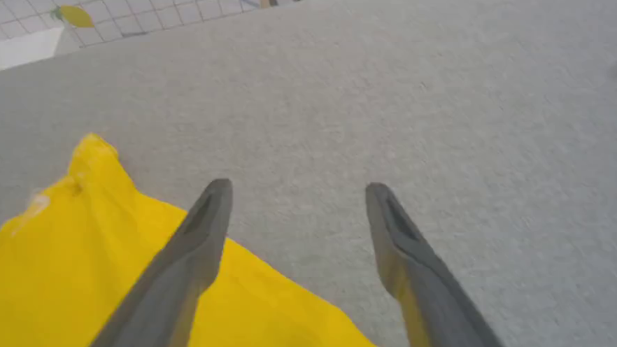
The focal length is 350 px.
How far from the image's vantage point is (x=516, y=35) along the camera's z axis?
28.7 cm

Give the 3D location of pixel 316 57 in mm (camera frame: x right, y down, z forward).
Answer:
(7, -100, 293)

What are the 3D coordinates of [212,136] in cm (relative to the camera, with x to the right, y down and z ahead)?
(-7.0, -2.7, 24.6)

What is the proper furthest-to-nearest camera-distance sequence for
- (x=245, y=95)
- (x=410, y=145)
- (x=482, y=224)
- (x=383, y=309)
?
(x=245, y=95) → (x=410, y=145) → (x=482, y=224) → (x=383, y=309)

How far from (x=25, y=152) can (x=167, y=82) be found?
123mm

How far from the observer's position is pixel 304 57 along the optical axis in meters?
0.294

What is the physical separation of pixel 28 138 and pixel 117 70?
96 millimetres

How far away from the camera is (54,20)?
71.7 cm

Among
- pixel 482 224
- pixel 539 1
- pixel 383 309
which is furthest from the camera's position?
pixel 539 1

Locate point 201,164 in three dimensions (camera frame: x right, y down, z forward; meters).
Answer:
(-0.073, -0.006, 0.231)

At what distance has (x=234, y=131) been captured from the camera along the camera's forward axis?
0.809ft

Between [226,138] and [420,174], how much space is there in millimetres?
132

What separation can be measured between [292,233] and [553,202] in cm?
14.8

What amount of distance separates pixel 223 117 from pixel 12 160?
16.8 cm

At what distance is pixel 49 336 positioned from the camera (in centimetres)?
17.1

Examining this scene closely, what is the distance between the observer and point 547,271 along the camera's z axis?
183 mm

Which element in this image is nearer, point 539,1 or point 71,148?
point 71,148

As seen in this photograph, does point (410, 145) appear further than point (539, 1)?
No

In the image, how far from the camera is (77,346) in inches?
6.65

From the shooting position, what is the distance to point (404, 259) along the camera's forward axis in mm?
81

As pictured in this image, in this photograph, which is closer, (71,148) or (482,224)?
(482,224)

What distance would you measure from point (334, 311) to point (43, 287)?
162mm

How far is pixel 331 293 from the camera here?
0.181 meters
